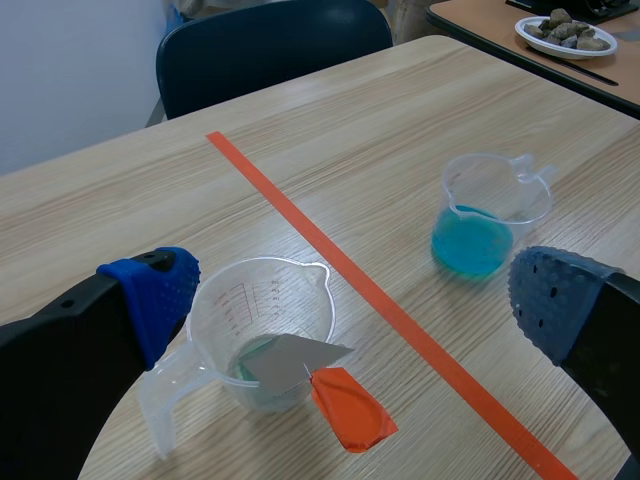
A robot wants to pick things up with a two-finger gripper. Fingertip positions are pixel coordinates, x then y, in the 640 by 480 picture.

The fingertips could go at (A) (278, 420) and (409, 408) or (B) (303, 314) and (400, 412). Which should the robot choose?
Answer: A

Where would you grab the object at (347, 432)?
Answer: [[280, 411], [351, 360]]

